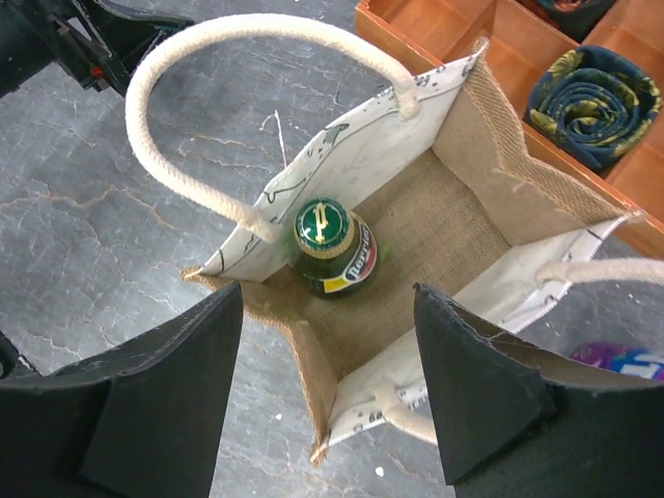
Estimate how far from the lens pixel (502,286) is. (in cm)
28.0 centimetres
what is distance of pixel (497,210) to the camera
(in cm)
30.4 centimetres
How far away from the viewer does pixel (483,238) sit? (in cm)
36.0 centimetres
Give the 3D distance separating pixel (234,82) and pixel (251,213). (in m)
0.240 metres
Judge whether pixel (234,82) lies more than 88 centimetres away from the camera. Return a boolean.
false
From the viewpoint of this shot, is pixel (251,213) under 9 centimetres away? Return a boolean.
false
